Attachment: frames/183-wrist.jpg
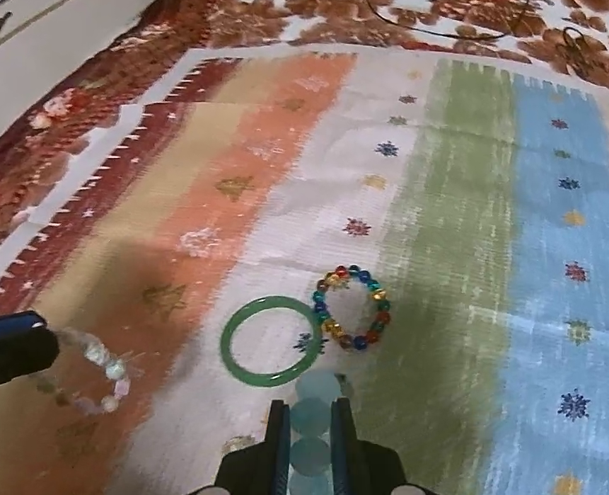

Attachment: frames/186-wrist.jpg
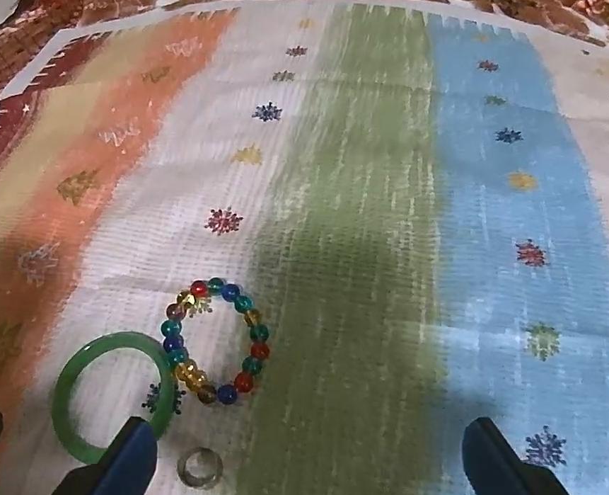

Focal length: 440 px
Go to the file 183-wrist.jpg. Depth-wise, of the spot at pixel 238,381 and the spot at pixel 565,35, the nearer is the spot at pixel 238,381.
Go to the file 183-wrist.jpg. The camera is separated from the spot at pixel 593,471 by 20.2 centimetres.
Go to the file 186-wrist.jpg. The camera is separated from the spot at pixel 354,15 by 44.9 centimetres.
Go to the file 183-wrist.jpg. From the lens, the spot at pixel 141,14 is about 90.8 centimetres away.
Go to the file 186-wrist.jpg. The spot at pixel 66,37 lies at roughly 53.2 centimetres from the camera.
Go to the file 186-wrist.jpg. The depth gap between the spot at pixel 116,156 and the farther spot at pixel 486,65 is 5.2 centimetres.
